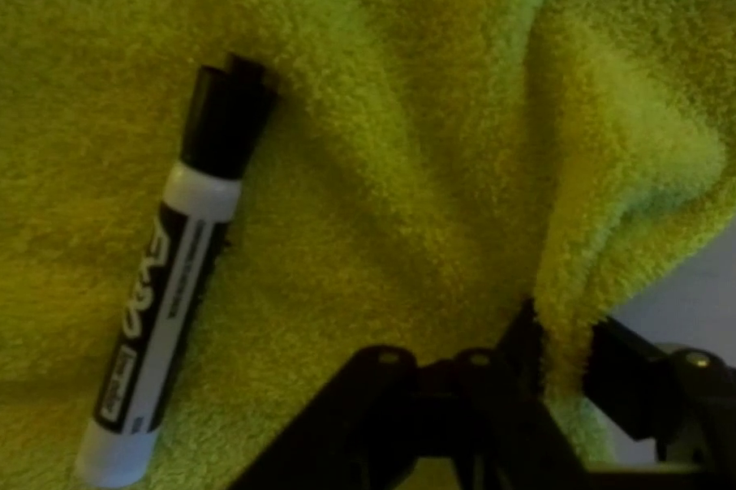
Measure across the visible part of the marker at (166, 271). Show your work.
Physical size ≈ 1.7 cm
Endpoints: (141, 264), (206, 284)
Size in pixels = √((206 − 141)² + (284 − 264)²) = 68 px
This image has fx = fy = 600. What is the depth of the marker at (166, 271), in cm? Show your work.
Depth = focal length × physical size / size in pixels = 600 × 1.7 / 68 = 15.0 cm
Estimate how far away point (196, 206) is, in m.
0.151
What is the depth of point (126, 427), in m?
0.170
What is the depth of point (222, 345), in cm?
17.1
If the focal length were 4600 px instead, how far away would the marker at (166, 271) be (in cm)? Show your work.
Depth = focal length × physical size / size in pixels = 4600 × 1.7 / 68 = 115.0 cm
